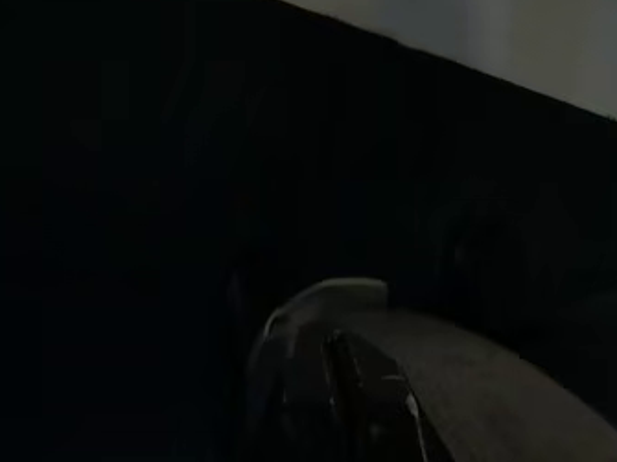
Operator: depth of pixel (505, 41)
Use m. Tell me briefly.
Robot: Looks like 0.675m.
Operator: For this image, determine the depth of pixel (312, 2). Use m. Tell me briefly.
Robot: Maybe 0.623m.
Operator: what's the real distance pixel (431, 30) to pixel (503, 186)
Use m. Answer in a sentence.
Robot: It comes to 0.147m.
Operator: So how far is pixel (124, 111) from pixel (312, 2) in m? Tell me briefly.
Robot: Around 0.178m.
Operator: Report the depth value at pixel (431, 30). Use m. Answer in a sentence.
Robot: It's about 0.648m away.
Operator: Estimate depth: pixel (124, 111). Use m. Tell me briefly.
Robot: Close to 0.574m.
